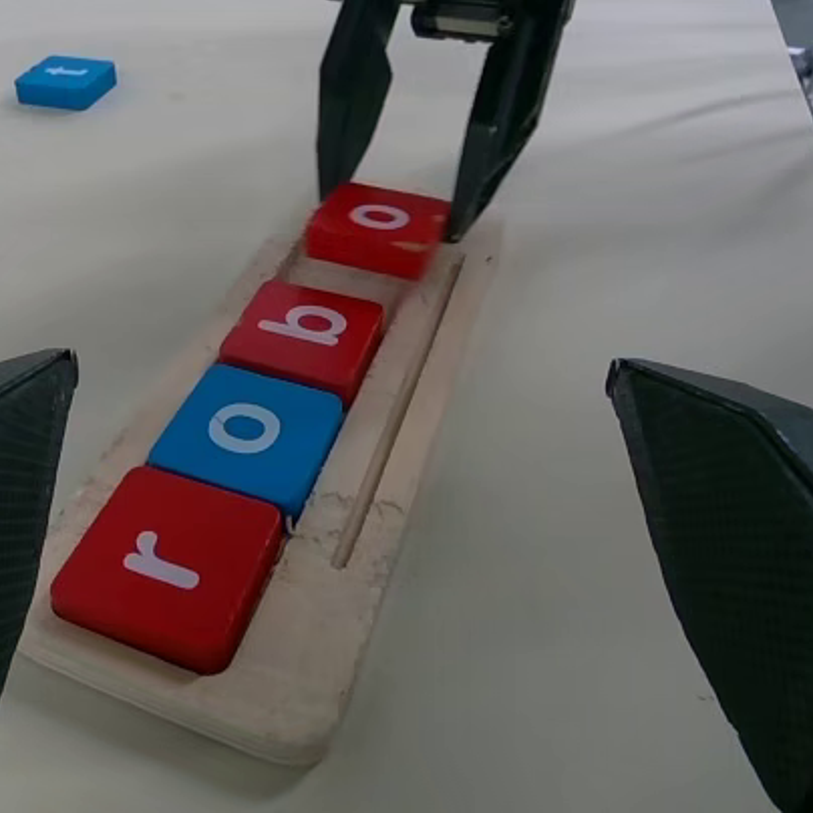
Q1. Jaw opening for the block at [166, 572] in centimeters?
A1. 3.0

